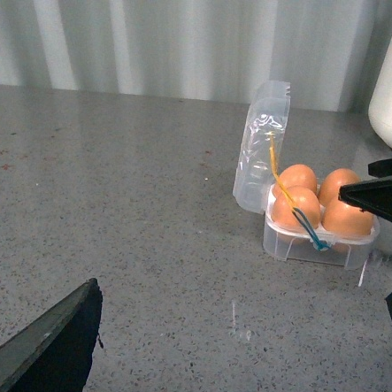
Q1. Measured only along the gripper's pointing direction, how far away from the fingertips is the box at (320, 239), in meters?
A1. Approximately 0.17m

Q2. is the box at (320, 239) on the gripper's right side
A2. Yes

